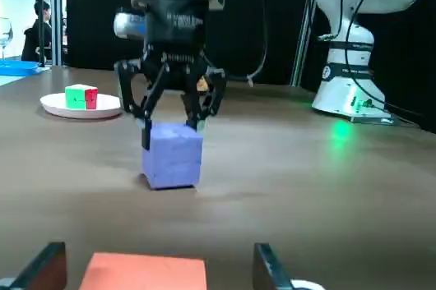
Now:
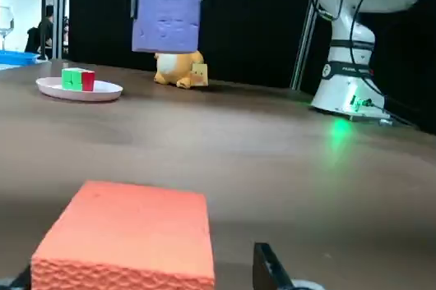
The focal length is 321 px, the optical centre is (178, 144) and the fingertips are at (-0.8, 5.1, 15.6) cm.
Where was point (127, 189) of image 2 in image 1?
[134, 260]
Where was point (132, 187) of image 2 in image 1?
[138, 258]
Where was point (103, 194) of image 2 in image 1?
[113, 269]
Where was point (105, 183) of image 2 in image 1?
[114, 255]
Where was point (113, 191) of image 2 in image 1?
[121, 264]
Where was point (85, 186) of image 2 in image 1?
[95, 258]
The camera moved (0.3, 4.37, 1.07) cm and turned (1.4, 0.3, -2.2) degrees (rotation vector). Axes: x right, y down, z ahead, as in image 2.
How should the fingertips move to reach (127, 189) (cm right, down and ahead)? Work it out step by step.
In image 1: (134, 260)
Lens distortion: small
Corrected for the turn = (134, 260) rotated by (-1.4, -0.3, 2.2) degrees = (127, 267)
Parallax in y = 267 - 189 = 78 px
Pixels from centre = 267 - 144 = 123 px
Depth = (focal length · move down - pixels from centre · move ahead) / parallax = (321 · 4.37 - 123 · 1.07) / 78 = (1402.77 - 131.61) / 78 = 1271.16 / 78 = 16.3 cm
Right of the camera = (x - centre x) · depth / focal length = (127 - 178) · 16.3 / 321 = -2.6 cm
Down from the camera = (y - centre y) · depth / focal length = (189 - 144) · 16.3 / 321 = 2.3 cm
From the fingertips = (right, down, depth) - fingertips = (-2.6, 2.3, 16.3) - (-0.8, 5.1, 15.6) = (-1.8, -2.8, 0.7) cm
Between the fingers? no
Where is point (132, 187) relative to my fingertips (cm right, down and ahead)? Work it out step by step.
In image 1: (138, 258)
Lens distortion: small
Corrected for the turn = (138, 258) rotated by (-1.4, -0.3, 2.2) degrees = (131, 265)
Parallax in y = 265 - 187 = 78 px
Pixels from centre = 265 - 144 = 121 px
Depth = (focal length · move down - pixels from centre · move ahead) / parallax = (321 · 4.37 - 121 · 1.07) / 78 = (1402.77 - 129.47) / 78 = 1273.3 / 78 = 16.3 cm
Right of the camera = (x - centre x) · depth / focal length = (132 - 178) · 16.3 / 321 = -2.3 cm
Down from the camera = (y - centre y) · depth / focal length = (187 - 144) · 16.3 / 321 = 2.2 cm
From the fingertips = (right, down, depth) - fingertips = (-2.3, 2.2, 16.3) - (-0.8, 5.1, 15.6) = (-1.5, -2.9, 0.7) cm
Between the fingers? no
